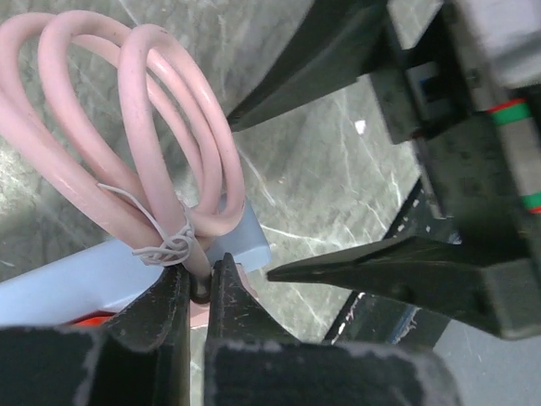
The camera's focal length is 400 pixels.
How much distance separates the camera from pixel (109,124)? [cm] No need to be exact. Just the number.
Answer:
21
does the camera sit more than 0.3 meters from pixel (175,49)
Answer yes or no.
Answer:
no
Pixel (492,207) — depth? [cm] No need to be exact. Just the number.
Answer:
12
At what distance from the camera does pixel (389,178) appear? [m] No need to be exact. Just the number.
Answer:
0.31
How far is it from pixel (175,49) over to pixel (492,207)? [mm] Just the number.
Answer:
111
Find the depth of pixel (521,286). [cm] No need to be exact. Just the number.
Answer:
11
